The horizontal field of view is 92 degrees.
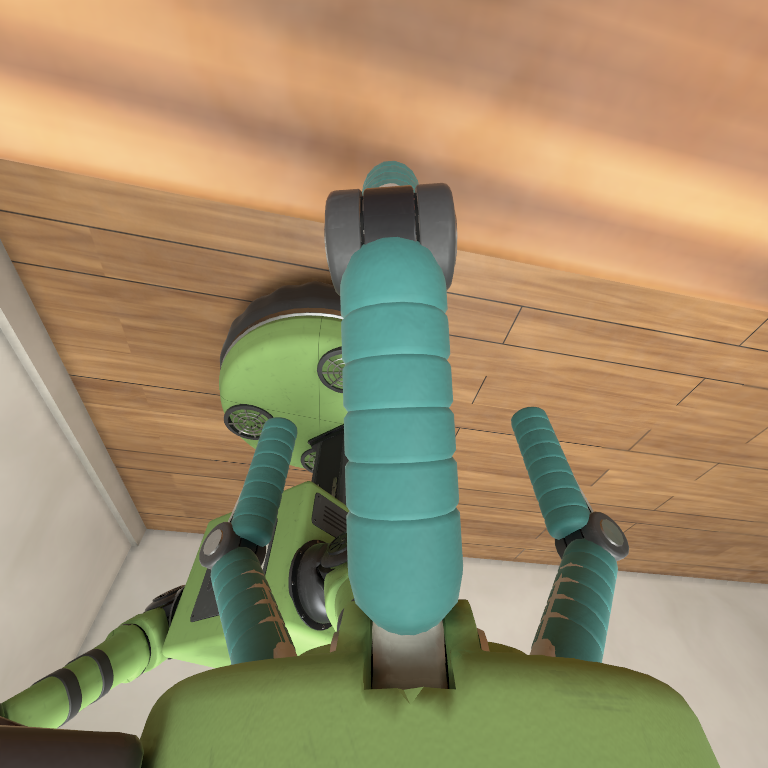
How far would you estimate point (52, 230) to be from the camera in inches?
34.87

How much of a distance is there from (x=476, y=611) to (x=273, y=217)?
2044 mm

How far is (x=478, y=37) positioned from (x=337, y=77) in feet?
0.129

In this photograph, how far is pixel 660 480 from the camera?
1.597 m

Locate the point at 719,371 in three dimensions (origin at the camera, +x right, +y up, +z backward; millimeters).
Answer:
(1063, 40, -1178)

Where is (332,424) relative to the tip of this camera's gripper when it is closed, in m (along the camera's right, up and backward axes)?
(-0.143, -0.115, -0.861)

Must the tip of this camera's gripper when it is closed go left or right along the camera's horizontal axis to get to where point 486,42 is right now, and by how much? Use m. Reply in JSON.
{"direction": "right", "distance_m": 0.022}

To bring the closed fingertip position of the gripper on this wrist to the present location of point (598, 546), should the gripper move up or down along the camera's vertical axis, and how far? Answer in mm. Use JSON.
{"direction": "down", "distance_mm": 53}

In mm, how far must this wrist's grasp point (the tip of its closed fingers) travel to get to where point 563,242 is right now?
76

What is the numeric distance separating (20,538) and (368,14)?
5.326ft

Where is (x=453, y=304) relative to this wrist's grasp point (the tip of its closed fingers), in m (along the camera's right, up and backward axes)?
(0.185, 0.211, -0.885)

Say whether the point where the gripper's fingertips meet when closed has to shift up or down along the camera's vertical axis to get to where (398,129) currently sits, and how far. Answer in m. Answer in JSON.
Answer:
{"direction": "up", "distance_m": 0.071}

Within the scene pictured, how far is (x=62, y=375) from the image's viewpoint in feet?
3.840

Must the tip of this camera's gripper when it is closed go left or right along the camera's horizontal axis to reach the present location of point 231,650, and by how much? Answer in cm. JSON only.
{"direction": "left", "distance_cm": 4.2}

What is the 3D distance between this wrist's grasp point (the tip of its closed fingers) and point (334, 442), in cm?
87.3

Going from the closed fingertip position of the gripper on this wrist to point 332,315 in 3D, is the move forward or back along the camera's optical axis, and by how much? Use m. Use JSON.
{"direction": "forward", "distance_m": 0.722}

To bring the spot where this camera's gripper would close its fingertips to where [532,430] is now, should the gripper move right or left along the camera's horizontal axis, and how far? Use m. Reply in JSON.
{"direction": "right", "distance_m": 0.049}

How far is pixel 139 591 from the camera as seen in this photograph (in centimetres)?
171.7

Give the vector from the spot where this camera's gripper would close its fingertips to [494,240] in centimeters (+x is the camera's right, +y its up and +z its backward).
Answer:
(3.5, 4.6, -0.3)

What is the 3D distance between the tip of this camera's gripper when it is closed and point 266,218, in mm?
871
